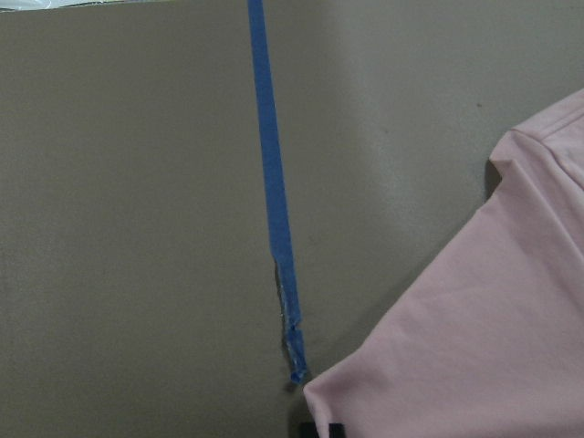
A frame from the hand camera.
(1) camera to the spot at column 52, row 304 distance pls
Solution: 186 mm
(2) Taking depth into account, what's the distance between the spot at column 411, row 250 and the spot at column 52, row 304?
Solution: 163 mm
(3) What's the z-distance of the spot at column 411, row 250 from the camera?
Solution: 199 mm
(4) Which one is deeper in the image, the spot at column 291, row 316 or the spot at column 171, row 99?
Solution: the spot at column 171, row 99
